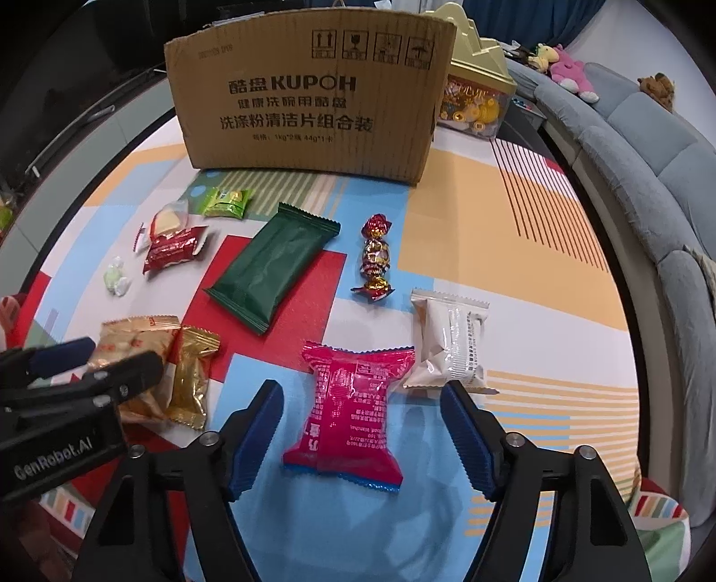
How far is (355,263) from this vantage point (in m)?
0.19

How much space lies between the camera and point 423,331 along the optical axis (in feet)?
0.52

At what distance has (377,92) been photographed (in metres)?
0.15

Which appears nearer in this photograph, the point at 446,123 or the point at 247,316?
the point at 247,316

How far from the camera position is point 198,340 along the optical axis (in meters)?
0.14

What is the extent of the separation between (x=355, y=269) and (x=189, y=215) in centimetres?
16.0

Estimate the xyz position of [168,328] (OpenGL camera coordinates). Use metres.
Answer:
(-0.120, -0.013, -0.140)

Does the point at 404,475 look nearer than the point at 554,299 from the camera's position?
Yes

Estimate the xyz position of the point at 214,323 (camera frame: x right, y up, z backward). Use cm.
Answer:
(-9.4, -1.0, -15.7)

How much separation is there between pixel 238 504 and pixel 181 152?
0.38 meters

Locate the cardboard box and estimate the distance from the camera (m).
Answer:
[309,93], 0.158 m

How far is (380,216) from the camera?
181 millimetres

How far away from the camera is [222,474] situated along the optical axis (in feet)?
0.20

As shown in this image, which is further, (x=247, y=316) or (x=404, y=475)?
(x=247, y=316)

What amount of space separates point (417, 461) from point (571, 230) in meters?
0.29

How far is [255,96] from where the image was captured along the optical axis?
0.521 ft

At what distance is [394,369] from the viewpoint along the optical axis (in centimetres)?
12.6

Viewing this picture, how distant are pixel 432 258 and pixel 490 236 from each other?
65 millimetres

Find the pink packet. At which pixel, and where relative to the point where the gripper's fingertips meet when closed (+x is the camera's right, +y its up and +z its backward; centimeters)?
[353,411], offset (-0.5, -0.7, 1.9)
